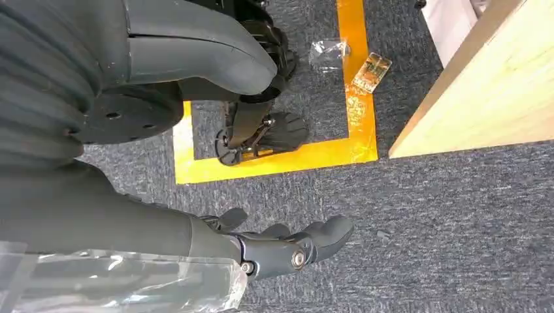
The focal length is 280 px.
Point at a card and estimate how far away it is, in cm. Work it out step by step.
Position in the image: (371, 70)
Endpoints: (361, 88), (382, 57)
Size in pixels = √((382 - 361)² + (88 - 57)²) = 37 px
Actual size ≈ 8.6 cm
Distance from the camera = focal length · actual size / size in pixels = 280 · 8.6 / 37 = 65.1 cm
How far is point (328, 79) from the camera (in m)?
0.686
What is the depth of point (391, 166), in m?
0.625
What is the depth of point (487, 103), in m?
0.239
